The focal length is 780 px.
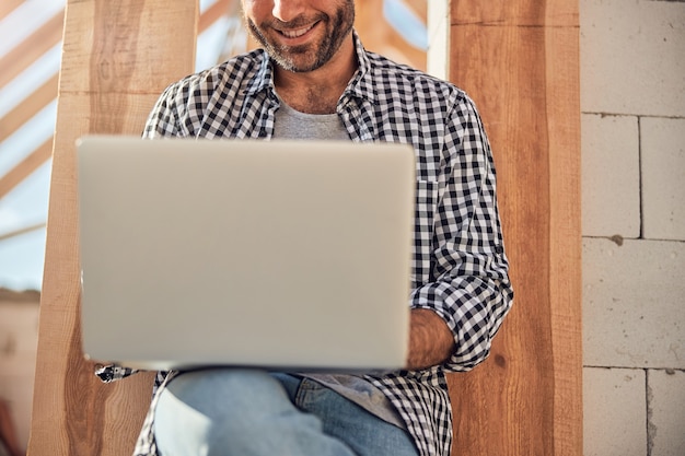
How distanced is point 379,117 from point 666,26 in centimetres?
81

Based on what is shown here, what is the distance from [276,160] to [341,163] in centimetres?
7

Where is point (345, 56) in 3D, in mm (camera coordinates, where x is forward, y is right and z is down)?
(1644, 6, -361)

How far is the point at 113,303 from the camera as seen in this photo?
0.83 m

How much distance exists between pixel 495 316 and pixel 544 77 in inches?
25.6

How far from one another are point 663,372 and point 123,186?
1387 mm

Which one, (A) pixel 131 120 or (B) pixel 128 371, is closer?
(B) pixel 128 371

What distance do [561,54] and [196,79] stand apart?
79 centimetres

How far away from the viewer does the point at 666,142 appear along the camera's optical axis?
1.82m

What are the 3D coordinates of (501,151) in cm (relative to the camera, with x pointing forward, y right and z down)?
(168, 34, -16)

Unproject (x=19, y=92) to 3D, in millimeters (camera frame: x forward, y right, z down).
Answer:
(4387, -1812, -760)

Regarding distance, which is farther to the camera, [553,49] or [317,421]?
[553,49]

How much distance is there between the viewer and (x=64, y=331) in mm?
1646

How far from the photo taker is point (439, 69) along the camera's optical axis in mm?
1839

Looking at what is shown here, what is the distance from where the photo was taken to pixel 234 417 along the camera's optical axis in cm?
88

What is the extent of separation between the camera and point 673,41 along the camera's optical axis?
6.06ft

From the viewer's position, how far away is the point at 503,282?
134cm

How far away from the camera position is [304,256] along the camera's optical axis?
0.82 metres

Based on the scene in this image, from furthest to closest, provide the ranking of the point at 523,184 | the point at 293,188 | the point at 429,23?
the point at 429,23
the point at 523,184
the point at 293,188

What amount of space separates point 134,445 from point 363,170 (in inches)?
41.4

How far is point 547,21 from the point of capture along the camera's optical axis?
173 centimetres

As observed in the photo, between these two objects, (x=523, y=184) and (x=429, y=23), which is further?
(x=429, y=23)

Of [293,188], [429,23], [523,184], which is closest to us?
[293,188]
